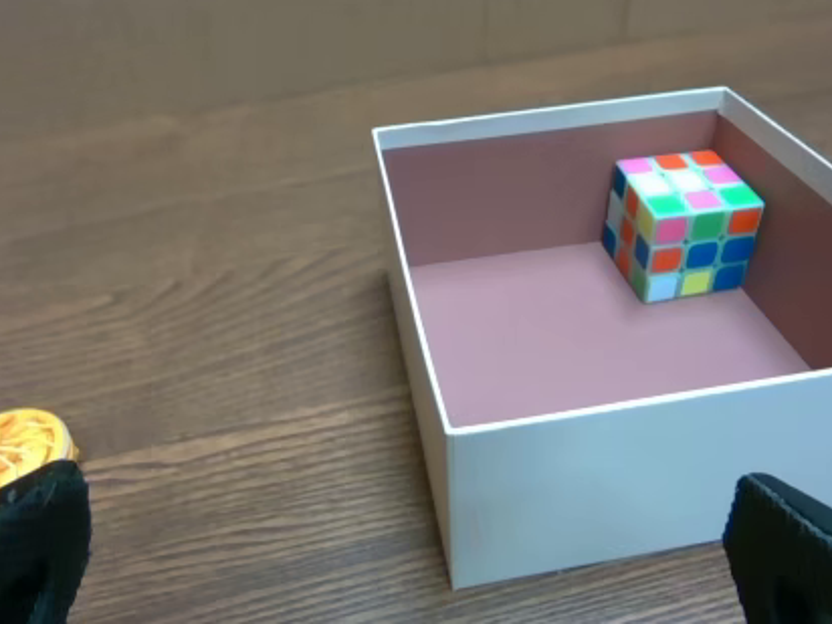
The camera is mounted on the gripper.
To grasp the many-coloured puzzle cube, the gripper must open about 81 millimetres.
Of the many-coloured puzzle cube and the box, nearest the camera position is the box.
